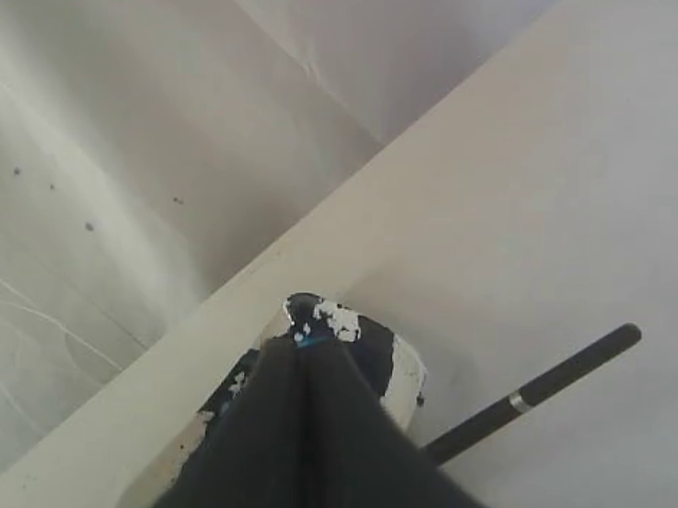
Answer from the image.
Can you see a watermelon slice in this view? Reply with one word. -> No
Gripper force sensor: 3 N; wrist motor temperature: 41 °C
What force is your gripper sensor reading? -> 3 N
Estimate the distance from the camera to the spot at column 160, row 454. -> About 57.6 cm.
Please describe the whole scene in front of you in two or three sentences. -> A pale surface runs diagonally across the view, with a whitish, dark-spotted, creased-looking area beyond its edge at the upper left. On the surface is a pale object with chipped dark paint, partly hidden behind the dark gripper at the bottom. A thin black stick with a silvery band lies to the right.
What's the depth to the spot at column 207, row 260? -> About 87.1 cm.
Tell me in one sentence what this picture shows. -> Your dark gripper is over a pale object with chipped dark paint on a light surface, with a black stick with a silvery band beside it.
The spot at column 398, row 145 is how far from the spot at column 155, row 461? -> About 37.6 cm.
